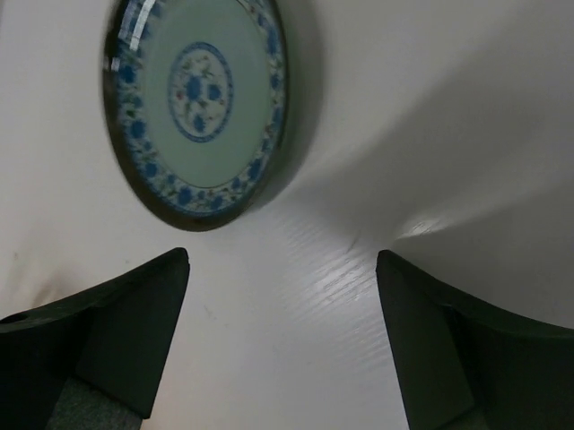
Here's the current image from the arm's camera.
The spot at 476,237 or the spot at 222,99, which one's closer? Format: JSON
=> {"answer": "spot at 476,237"}
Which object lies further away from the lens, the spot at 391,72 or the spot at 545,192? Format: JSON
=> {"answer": "spot at 391,72"}
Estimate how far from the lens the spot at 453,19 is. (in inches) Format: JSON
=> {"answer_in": 4.8}
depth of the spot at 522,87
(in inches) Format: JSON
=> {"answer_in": 4.5}
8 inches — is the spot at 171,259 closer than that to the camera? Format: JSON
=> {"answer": true}
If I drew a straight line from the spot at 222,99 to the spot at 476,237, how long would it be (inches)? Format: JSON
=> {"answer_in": 5.4}
